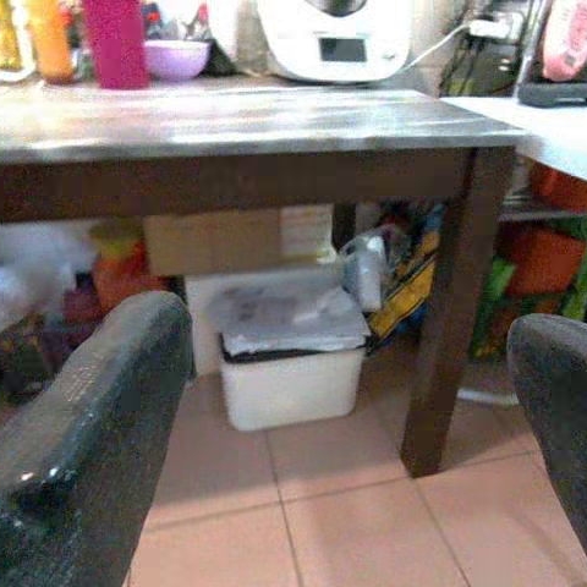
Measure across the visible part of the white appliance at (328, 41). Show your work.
Real size ≈ 26.1 cm
Endpoints: (268, 41), (409, 41)
Apparent size = 409 − 268 = 141 px
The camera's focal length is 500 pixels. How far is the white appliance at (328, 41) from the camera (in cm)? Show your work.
Depth = focal length × real size / apparent size = 500 × 26.1 / 141 = 92.6 cm
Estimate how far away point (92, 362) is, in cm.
7.1
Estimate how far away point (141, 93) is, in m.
0.791
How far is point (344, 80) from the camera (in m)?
0.911
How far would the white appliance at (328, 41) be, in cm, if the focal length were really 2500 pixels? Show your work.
Depth = focal length × real size / apparent size = 2500 × 26.1 / 141 = 462.8 cm
